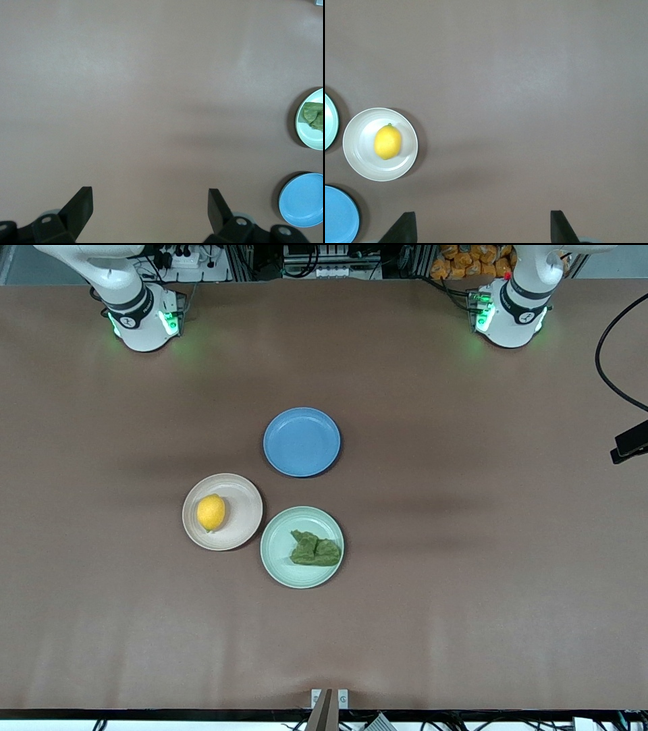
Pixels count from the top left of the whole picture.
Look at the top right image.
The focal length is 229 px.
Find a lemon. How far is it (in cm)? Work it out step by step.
Pixel: (388, 142)
Endpoints: (377, 132), (398, 153)
Size in pixels = √((398 - 377)² + (153 - 132)²) = 30 px
Physical size ≈ 7.2 cm
Distance = focal length · physical size / size in pixels = 229 · 7.2 / 30 = 55.0 cm
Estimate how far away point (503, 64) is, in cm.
60.9
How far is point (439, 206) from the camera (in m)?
0.65
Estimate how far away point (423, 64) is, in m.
0.61
